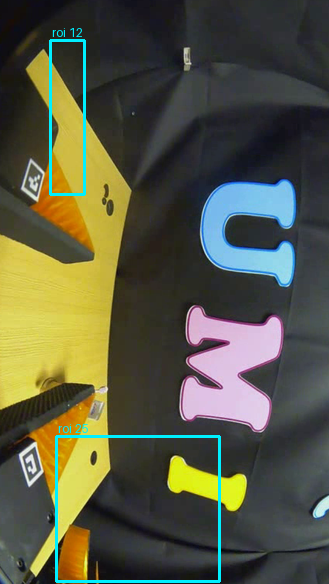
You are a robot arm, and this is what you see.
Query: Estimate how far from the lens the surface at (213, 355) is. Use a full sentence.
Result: The z-distance from the camera to the surface at (213, 355) is 26.2 in.
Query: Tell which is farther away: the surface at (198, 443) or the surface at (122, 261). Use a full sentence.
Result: Out of the surface at (198, 443) and the surface at (122, 261), the one further from the camera is the surface at (122, 261).
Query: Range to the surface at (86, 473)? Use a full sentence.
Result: The depth of the surface at (86, 473) is 24.3 in.
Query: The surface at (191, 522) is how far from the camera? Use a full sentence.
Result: The distance from the camera to the surface at (191, 522) comes out to 24.1 in.
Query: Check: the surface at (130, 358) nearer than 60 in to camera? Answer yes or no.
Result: yes
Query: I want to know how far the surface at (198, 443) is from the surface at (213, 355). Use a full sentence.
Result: The 3D distance between the surface at (198, 443) and the surface at (213, 355) comes to 11.5 in.
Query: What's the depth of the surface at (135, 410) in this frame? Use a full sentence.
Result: Relative to the camera, the surface at (135, 410) sits at a depth of 29.4 in.
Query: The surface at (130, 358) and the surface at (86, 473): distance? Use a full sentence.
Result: The estimated distance from the surface at (86, 473) to the surface at (130, 358) is 17.3 in.
